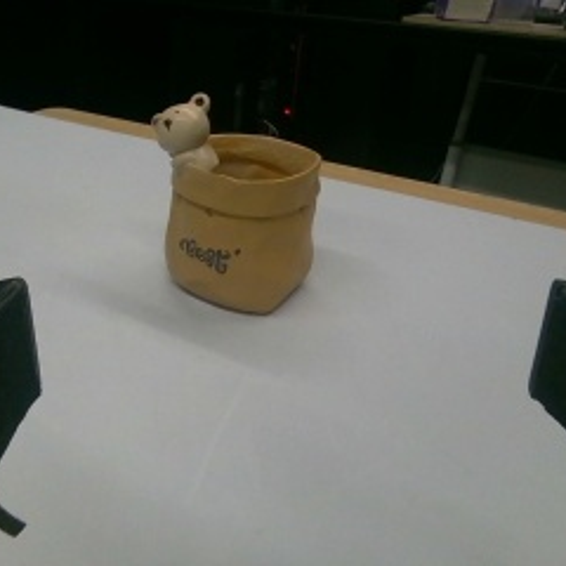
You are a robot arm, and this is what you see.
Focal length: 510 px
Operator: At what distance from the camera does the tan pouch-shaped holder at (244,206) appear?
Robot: Close to 24.4 centimetres.
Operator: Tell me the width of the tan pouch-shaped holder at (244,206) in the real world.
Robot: 7.3 centimetres
